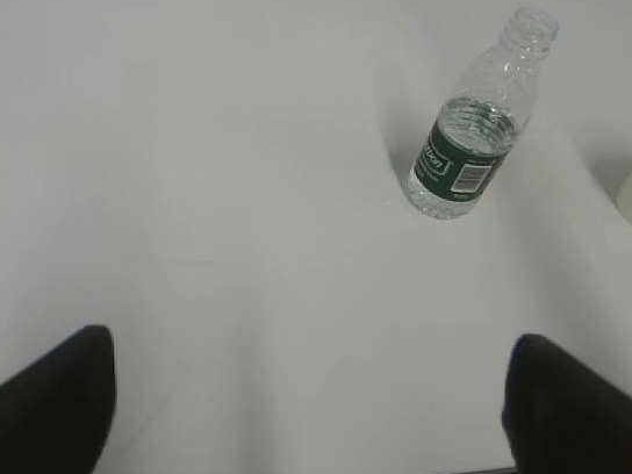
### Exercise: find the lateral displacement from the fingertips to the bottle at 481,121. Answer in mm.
It's 114 millimeters right.

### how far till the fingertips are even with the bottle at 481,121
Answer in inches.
About 11.2 inches along the axis.

